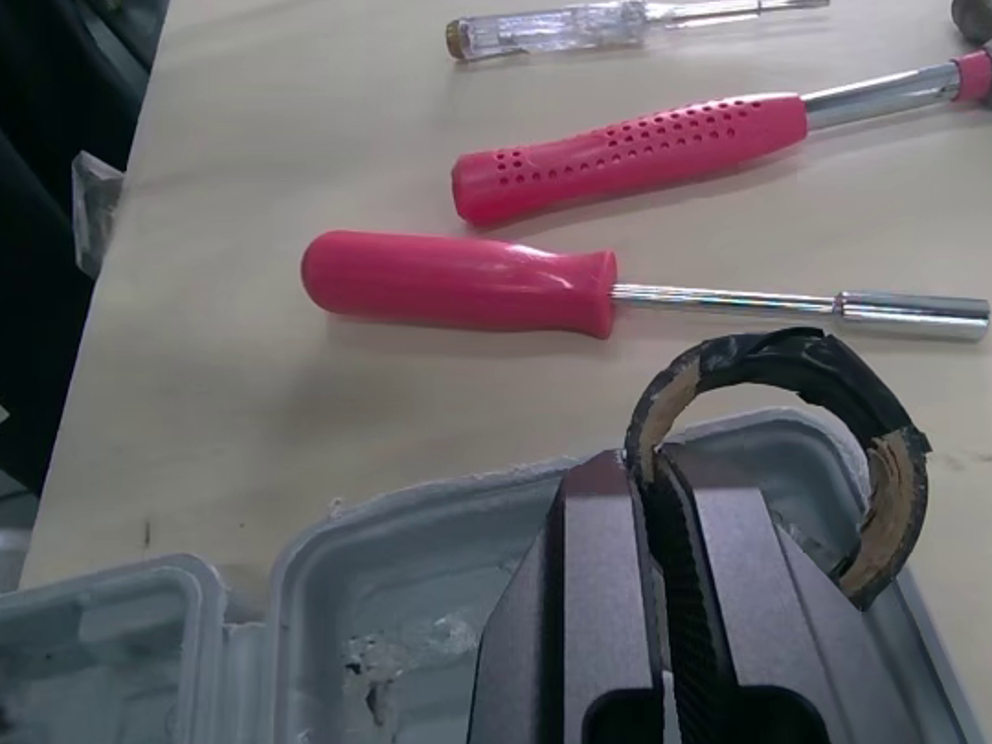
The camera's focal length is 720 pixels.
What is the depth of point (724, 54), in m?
0.262
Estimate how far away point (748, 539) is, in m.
0.072
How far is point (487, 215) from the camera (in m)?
0.220
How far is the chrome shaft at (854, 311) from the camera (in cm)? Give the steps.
Real size ≈ 9.5 cm
Endpoints: (612, 293), (989, 321)
Size in pixels = √((989 − 612)² + (321 − 293)²) = 378 px
Distance from the camera = focal length × real size / size in pixels = 720 × 9.5 / 378 = 18.1 cm
